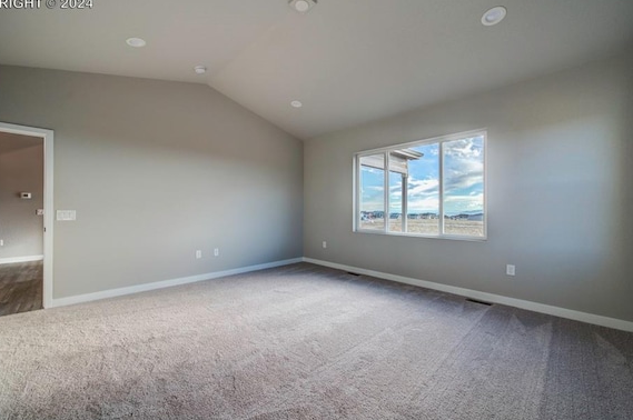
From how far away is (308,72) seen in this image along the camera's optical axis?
12.6 feet

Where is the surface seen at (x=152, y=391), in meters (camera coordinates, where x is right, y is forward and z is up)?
(-1.09, 1.85, -1.21)

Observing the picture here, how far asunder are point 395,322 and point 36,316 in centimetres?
399

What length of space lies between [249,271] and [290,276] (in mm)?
846

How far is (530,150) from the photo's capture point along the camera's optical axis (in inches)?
128

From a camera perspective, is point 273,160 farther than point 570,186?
Yes

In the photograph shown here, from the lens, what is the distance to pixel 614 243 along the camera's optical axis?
2.81 metres

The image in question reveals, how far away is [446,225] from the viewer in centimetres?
405

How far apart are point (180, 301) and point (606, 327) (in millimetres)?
4707

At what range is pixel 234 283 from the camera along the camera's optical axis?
172 inches

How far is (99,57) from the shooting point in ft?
10.6

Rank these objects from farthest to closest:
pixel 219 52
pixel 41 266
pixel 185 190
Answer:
pixel 41 266 → pixel 185 190 → pixel 219 52

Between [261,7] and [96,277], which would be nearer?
[261,7]

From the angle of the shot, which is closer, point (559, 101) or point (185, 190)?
point (559, 101)

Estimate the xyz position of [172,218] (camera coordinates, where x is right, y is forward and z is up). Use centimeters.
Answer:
(-226, 432, -13)

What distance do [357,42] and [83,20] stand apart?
2.70 meters

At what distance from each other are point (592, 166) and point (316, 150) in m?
4.20

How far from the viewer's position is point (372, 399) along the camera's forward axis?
5.87ft

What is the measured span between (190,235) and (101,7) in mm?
3041

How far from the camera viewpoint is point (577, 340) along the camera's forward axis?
8.39 ft

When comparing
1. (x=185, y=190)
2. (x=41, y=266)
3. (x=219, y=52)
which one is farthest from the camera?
(x=41, y=266)

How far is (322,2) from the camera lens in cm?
266

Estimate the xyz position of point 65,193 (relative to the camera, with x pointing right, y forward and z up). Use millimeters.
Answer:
(-3179, 3451, 205)
